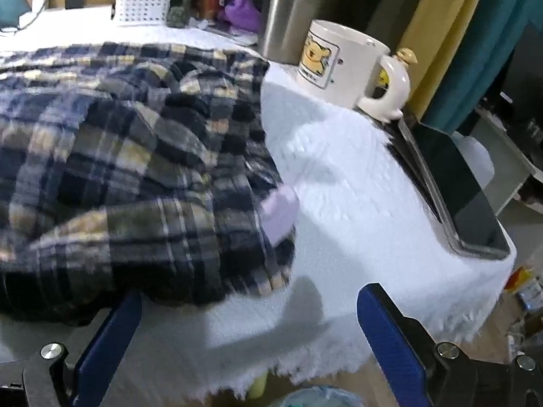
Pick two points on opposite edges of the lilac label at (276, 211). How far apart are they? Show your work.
Real size ≈ 2.1 cm
Edges: (265, 200), (293, 228)
Size in the image = sqrt((293 - 265)^2 + (228 - 200)^2) = 40 px
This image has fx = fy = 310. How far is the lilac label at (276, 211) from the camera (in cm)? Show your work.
Distance = focal length * real size / size in the image = 310 * 2.1 / 40 = 16.3 cm
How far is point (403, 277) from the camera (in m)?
0.168
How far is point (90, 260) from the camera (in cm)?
10.1
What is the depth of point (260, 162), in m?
0.198
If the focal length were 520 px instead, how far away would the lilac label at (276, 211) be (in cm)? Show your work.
Distance = focal length * real size / size in the image = 520 * 2.1 / 40 = 27.3 cm
